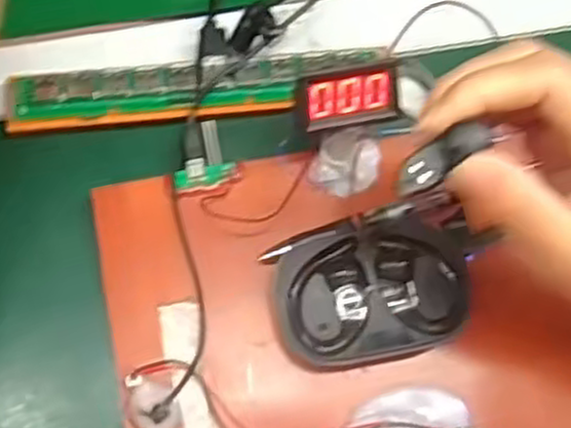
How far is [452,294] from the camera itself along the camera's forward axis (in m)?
0.36

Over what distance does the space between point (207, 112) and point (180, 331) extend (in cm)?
11.2

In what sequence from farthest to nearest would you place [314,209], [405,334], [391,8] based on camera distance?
[391,8], [314,209], [405,334]

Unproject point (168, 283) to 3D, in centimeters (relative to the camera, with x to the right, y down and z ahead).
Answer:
(-5.6, 3.4, 37.8)

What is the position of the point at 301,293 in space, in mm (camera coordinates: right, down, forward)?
(7, 36, 355)

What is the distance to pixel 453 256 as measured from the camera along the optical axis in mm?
361

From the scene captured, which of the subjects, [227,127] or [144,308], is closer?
[144,308]

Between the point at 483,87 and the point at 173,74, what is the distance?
18.8cm

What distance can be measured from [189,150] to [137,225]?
0.05m

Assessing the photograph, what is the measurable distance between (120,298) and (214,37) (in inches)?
5.60

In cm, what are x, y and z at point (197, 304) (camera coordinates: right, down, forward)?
(-4.2, 4.3, 37.5)

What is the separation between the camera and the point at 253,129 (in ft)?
1.37

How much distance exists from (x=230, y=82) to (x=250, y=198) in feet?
0.20

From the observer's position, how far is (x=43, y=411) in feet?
1.22

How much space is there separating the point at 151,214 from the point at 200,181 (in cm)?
2.9

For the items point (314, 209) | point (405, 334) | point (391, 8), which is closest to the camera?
point (405, 334)

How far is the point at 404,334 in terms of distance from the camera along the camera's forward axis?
35.4cm

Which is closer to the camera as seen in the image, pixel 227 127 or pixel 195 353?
pixel 195 353

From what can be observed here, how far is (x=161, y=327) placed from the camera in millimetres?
374

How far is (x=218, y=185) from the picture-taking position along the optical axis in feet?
1.29

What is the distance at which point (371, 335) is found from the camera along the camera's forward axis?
355 millimetres

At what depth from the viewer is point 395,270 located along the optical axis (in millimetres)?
367

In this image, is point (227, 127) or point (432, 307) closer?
point (432, 307)
